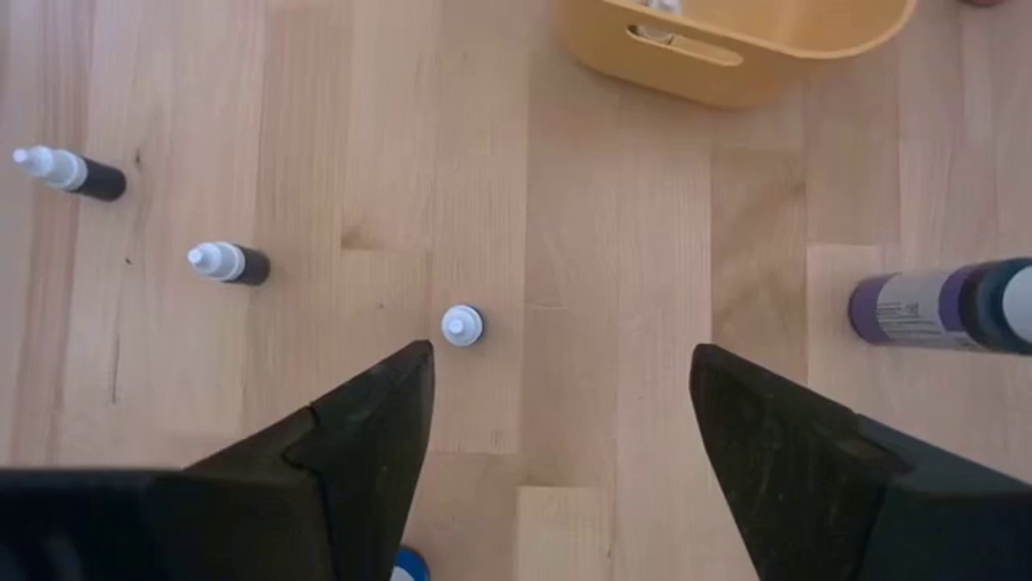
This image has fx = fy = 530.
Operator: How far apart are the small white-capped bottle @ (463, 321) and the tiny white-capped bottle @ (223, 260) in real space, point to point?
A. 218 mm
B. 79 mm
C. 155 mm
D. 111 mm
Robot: D. 111 mm
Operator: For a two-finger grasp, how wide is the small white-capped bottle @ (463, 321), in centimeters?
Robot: 1.7 cm
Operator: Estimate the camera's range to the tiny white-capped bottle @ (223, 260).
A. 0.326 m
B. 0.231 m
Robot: B. 0.231 m
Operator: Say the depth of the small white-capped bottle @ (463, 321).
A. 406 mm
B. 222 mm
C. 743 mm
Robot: B. 222 mm
